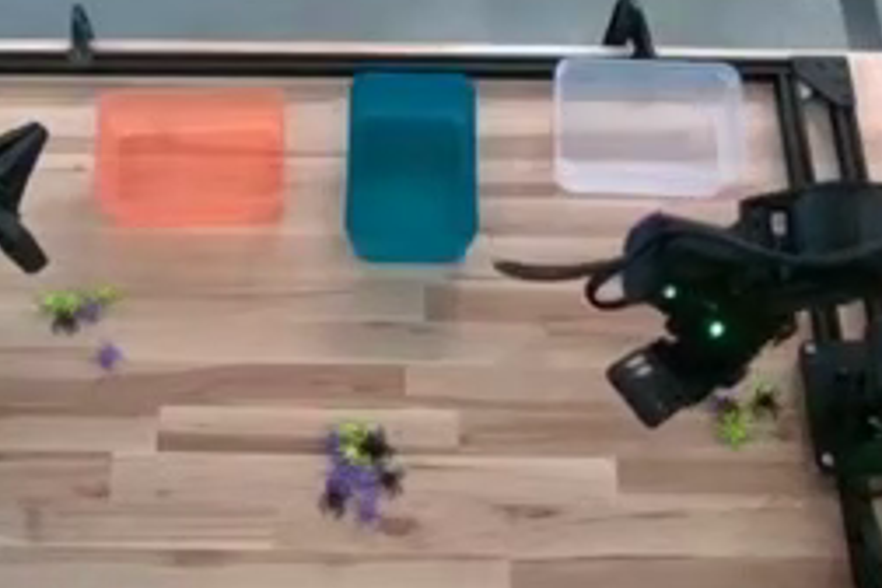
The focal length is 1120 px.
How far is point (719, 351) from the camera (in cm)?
83.5
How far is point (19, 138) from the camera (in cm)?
94.7
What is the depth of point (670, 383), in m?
0.829
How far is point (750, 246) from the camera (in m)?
0.759
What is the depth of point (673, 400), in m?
0.821
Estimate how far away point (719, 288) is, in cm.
76.8
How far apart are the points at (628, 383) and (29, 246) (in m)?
0.474
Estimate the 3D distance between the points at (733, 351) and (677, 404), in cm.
5.8
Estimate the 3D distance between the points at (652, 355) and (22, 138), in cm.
54.7
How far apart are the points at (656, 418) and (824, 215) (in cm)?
19.4
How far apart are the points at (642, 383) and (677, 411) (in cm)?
3.4
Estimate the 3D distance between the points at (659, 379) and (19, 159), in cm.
54.5
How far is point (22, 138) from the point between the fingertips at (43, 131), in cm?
2.0
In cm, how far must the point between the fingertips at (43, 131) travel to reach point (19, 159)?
4.0
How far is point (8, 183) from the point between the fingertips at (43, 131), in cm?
5.5
